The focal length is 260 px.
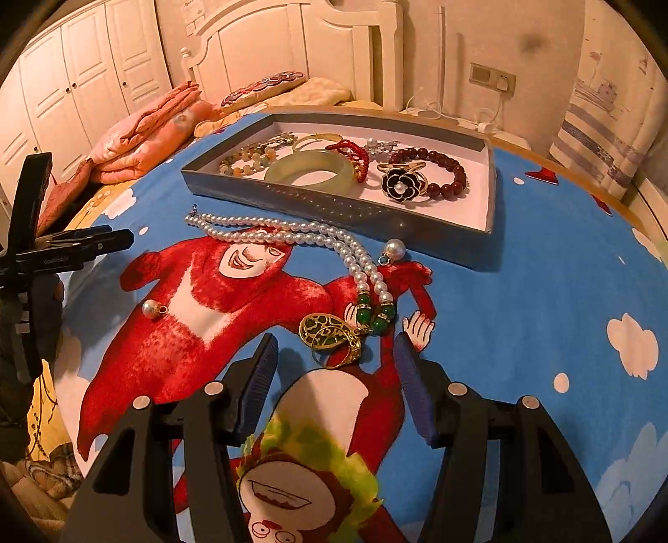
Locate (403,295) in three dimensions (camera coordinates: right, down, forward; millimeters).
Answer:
(39, 11, 145)

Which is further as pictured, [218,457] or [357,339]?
[357,339]

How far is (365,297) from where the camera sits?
0.457 ft

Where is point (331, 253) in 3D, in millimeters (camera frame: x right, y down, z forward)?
(-3, -15, 170)

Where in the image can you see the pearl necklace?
[292,233]

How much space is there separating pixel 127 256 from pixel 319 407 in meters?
0.235

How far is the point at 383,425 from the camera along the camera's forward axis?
10.2cm

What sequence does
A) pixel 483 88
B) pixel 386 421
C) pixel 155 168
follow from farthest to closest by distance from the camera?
1. pixel 483 88
2. pixel 155 168
3. pixel 386 421

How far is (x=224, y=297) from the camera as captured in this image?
15.5 centimetres

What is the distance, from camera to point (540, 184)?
0.212 meters

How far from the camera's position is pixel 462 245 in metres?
0.142

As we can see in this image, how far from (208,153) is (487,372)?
0.330 meters

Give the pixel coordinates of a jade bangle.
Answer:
[309, 167]

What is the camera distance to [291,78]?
0.798m

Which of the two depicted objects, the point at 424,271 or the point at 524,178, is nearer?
the point at 424,271

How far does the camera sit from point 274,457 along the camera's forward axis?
0.095m

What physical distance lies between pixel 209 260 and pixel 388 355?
14.3 centimetres

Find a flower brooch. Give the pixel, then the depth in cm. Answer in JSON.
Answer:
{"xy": [403, 186], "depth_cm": 17.9}

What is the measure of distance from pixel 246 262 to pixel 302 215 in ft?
0.183

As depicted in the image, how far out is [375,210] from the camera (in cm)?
15.4

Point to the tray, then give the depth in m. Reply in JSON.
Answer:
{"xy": [334, 208], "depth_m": 0.170}
